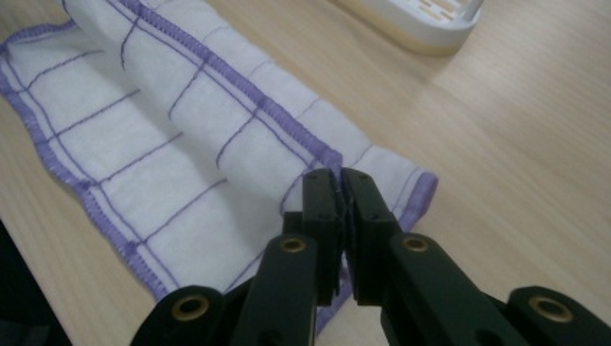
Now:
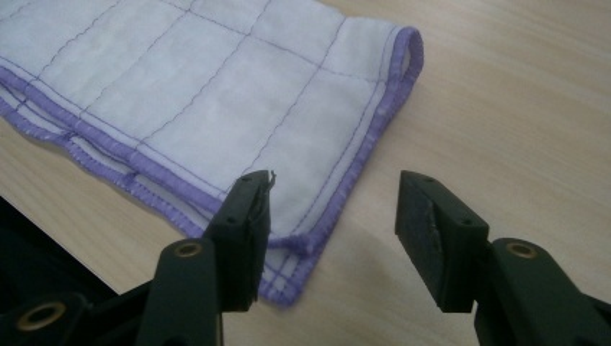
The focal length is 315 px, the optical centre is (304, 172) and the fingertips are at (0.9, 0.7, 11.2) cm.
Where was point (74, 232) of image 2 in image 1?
[61, 286]
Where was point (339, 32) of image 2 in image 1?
[365, 154]
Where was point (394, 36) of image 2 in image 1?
[417, 175]
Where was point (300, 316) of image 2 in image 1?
out of view
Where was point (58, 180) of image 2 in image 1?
[63, 226]
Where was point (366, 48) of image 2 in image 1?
[389, 174]
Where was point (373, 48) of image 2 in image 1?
[396, 177]
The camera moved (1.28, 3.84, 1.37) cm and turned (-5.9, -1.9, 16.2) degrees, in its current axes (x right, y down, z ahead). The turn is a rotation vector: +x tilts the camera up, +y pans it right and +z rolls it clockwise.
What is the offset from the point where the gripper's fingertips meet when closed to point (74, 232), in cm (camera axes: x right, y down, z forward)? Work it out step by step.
Match in image 1: (61, 286)
Lens distortion: small
Without the rotation = (61, 286) rotated by (5.9, 1.9, -16.2) degrees = (120, 306)
Parallax in y = 306 - 232 = 74 px
Pixels from centre = 306 - 172 = 134 px
Depth = (focal length * move down - pixels from centre * move ahead) / parallax = (315 * 3.84 - 134 * 1.37) / 74 = (1209.6 - 183.58) / 74 = 1026.02 / 74 = 13.9 cm
Right of the camera ~ -10.3 cm
Down from the camera ~ 2.7 cm
Offset = (right, down, depth) - fingertips = (-10.3, 2.7, 13.9) - (0.9, 0.7, 11.2) = (-11.2, 2.0, 2.7) cm
Between the fingers? no
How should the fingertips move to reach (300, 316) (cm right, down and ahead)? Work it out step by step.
Match in image 1: out of view, so can't triangulate
Estimated depth ~ 12.0 cm
Right of the camera = (x - centre x) * depth / focal length = (300 - 304) * 12.0 / 315 = -0.2 cm
Down from the camera = (y - centre y) * depth / focal length = (316 - 172) * 12.0 / 315 = 5.5 cm
Offset = (right, down, depth) - fingertips = (-0.2, 5.5, 12.0) - (0.9, 0.7, 11.2) = (-1.1, 4.8, 0.8) cm
Between the fingers? no
